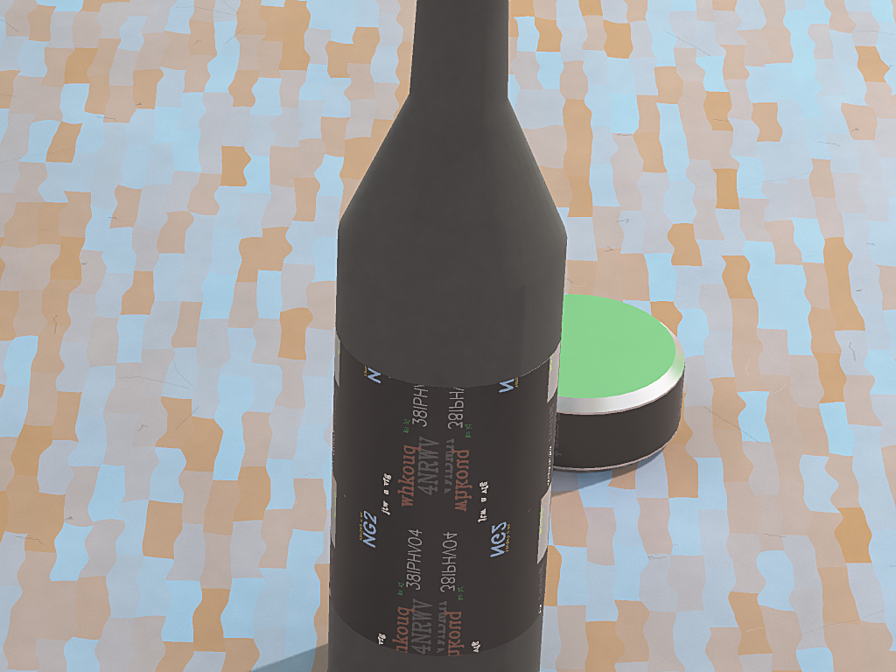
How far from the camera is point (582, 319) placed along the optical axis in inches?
55.30

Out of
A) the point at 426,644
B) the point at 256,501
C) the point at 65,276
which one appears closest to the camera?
the point at 426,644

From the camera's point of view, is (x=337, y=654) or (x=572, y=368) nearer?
(x=337, y=654)

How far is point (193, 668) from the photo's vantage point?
126.0 centimetres

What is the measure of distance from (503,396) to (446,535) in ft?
0.18

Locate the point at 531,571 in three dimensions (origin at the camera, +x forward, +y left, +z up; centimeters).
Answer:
(120.8, -2.9, -8.1)

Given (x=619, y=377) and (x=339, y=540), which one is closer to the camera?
(x=339, y=540)

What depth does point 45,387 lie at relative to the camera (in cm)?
141.2

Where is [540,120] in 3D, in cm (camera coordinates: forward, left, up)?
(161.7, -4.3, 9.9)

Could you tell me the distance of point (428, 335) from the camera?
3.732ft

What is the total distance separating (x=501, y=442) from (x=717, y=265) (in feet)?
1.21

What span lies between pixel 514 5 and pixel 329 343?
1.064 feet

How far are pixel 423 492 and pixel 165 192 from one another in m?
0.41

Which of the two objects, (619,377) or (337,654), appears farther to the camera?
(619,377)

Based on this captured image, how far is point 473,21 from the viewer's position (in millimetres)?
1103

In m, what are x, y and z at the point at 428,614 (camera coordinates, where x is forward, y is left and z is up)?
(1.197, 0.007, -0.095)

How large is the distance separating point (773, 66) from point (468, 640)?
1.777 ft

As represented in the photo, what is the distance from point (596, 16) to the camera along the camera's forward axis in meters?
1.71

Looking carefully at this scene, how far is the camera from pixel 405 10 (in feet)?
5.60

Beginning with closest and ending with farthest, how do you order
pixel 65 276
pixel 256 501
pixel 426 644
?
pixel 426 644
pixel 256 501
pixel 65 276

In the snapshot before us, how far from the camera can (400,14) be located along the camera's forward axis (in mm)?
1703

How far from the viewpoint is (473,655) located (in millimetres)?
1209

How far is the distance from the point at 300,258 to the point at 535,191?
1.235 feet
